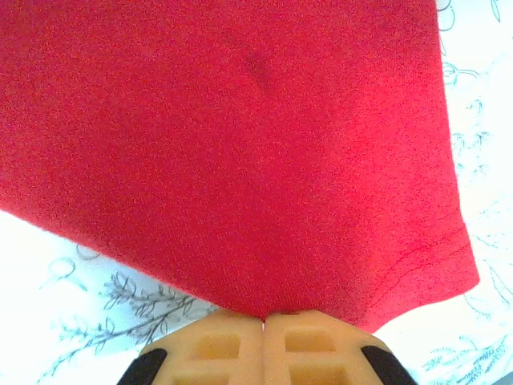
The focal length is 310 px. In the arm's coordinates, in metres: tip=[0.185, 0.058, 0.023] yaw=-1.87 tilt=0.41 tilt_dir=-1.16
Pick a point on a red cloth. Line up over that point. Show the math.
Red cloth: at (241, 144)
Going straight down, the gripper lands at: (247, 288)
Gap right in the picture: about -0.001 m
Gap up in the picture: about 0.049 m
Picture right, in the arm's axes = (cos(yaw), sin(yaw)) = (cos(-1.87), sin(-1.87)) = (-0.295, -0.956)
Picture up, in the arm's axes = (-sin(yaw), cos(yaw)) = (0.956, -0.295)
Move = gap right * picture right + gap up * picture up = -0.001 * (-0.295, -0.956) + 0.049 * (0.956, -0.295) = (0.047, -0.013) m
Target = tip + move = (0.185, 0.058) + (0.047, -0.013) = (0.232, 0.045) m
Length of the move = sqrt(0.047^2 + (-0.013)^2) = 0.049 m
Lined up already (within 0.02 m)? 0.049 >= 0.02, so no
